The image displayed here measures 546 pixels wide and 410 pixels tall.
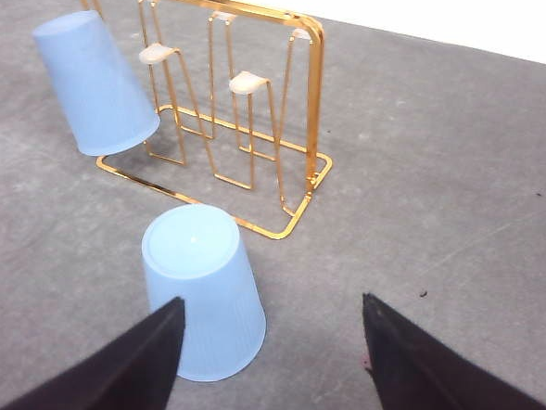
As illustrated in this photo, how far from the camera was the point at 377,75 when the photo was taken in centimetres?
57.7

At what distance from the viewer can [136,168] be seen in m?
0.45

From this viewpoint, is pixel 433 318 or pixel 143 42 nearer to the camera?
pixel 433 318

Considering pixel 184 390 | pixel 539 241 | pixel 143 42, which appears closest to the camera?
pixel 184 390

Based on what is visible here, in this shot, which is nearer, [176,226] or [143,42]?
[176,226]

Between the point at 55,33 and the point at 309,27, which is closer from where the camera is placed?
the point at 309,27

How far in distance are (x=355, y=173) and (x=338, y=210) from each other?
0.184 feet

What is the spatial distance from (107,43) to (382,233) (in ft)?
0.95

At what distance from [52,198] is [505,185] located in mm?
454

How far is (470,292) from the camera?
341 millimetres

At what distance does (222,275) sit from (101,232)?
19.9cm

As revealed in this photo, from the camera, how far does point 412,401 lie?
8.9 cm

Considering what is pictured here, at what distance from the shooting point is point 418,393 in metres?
0.09

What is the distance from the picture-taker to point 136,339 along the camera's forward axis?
9.6 centimetres

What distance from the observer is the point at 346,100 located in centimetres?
53.5

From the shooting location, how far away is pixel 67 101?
36.5cm

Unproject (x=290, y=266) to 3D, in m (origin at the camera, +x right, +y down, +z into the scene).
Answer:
(0.015, 0.053, 0.360)

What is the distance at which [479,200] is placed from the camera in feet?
1.35

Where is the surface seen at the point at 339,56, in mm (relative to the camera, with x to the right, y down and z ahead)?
(97, -217, 615)

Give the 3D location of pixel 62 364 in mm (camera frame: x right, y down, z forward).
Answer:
(-151, 114, 302)

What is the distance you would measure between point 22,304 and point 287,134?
311 millimetres

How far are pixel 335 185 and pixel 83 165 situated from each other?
26.8 cm

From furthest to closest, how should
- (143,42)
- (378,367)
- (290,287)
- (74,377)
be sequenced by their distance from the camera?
(143,42), (290,287), (378,367), (74,377)
